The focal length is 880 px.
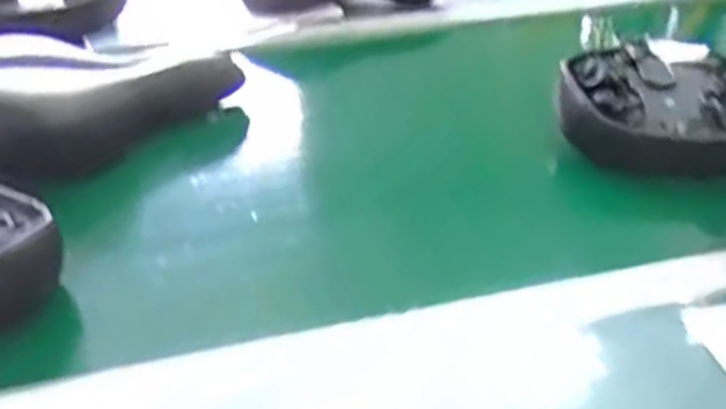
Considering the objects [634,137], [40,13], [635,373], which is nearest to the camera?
[635,373]

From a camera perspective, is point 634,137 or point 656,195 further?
point 656,195

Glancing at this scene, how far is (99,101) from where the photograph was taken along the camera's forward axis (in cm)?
77.8

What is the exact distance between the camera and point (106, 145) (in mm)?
800

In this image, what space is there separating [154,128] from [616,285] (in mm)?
444

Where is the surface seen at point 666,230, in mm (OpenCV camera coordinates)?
(299, 26, 856)

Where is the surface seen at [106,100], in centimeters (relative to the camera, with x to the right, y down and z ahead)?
(-22.1, -9.0, 78.1)

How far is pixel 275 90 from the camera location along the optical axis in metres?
1.184

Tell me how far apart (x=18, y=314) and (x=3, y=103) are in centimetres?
20.8

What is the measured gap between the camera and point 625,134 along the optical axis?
72.0 centimetres

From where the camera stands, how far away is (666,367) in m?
0.526

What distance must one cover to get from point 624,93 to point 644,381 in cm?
30.4

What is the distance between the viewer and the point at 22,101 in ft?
2.462

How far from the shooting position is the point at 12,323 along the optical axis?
2.058ft

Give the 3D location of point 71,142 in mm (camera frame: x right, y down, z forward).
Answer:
(-251, -53, 782)

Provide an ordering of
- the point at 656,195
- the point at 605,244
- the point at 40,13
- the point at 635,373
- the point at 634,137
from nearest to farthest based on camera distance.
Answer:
1. the point at 635,373
2. the point at 634,137
3. the point at 656,195
4. the point at 605,244
5. the point at 40,13

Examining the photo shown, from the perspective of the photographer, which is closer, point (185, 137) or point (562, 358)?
point (562, 358)

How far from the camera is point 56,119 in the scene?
767 millimetres

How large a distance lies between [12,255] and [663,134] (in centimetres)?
50.6

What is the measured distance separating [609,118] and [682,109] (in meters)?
0.082

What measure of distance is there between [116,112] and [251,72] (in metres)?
0.379

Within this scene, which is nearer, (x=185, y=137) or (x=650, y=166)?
(x=650, y=166)

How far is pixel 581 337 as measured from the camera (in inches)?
21.25
